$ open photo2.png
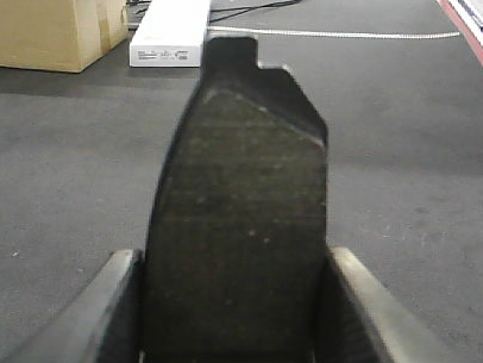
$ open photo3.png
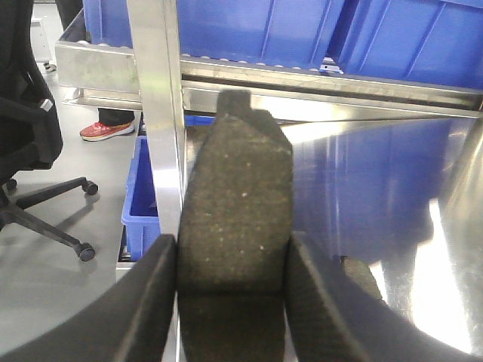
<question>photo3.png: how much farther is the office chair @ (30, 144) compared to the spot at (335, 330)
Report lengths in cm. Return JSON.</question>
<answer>{"answer_cm": 102.9}</answer>
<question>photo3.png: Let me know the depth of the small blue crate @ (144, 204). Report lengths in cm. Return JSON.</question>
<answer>{"answer_cm": 96.1}</answer>
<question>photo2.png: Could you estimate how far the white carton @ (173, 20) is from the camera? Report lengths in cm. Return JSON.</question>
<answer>{"answer_cm": 122.3}</answer>
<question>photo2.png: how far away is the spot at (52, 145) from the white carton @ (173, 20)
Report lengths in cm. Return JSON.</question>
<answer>{"answer_cm": 50.7}</answer>
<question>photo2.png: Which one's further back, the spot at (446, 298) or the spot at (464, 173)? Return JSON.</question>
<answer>{"answer": "spot at (464, 173)"}</answer>
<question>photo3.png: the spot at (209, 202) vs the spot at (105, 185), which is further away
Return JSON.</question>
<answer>{"answer": "spot at (105, 185)"}</answer>
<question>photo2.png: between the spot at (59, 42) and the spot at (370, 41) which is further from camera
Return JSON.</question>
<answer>{"answer": "spot at (370, 41)"}</answer>
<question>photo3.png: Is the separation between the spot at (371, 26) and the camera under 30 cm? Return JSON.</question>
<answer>{"answer": false}</answer>
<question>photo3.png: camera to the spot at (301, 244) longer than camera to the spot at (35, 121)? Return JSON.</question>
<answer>{"answer": false}</answer>
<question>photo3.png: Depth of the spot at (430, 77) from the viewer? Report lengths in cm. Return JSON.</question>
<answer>{"answer_cm": 72.6}</answer>
